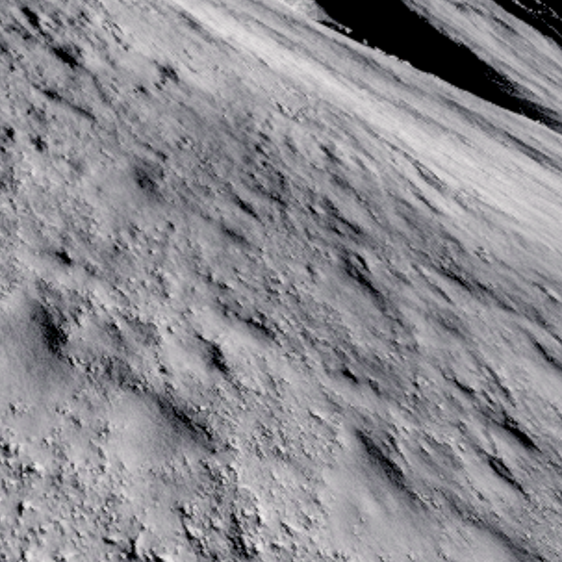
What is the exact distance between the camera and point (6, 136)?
9.23m

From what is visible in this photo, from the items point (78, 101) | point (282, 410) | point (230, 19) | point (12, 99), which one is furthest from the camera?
point (230, 19)

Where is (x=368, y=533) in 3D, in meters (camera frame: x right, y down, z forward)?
(0.88, 2.42, 6.57)

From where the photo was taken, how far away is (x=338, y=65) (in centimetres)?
4295

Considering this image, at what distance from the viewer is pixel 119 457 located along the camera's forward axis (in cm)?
591

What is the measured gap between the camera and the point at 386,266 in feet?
38.4

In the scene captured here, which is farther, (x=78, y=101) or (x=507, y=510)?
(x=78, y=101)

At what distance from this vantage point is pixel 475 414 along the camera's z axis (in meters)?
9.15

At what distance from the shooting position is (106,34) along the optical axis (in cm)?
1518

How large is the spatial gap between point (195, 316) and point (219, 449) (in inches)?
79.4

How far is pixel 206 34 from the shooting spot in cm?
2198

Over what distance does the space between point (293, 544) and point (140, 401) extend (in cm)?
200

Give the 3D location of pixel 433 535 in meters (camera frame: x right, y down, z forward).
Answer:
(1.62, 2.59, 6.96)

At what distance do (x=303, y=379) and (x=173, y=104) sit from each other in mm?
8083

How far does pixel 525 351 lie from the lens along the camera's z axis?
1148 centimetres

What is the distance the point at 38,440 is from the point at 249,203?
645 cm

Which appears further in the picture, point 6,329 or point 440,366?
point 440,366

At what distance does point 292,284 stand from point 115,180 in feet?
11.0

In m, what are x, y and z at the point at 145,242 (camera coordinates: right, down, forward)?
(-1.98, -0.63, 8.78)

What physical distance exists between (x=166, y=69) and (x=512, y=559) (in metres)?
13.0

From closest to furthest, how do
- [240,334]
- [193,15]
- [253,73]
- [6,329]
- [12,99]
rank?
[6,329] < [240,334] < [12,99] < [253,73] < [193,15]

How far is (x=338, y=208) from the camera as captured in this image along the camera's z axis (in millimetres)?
12907

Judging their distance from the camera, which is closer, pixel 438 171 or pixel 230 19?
pixel 438 171
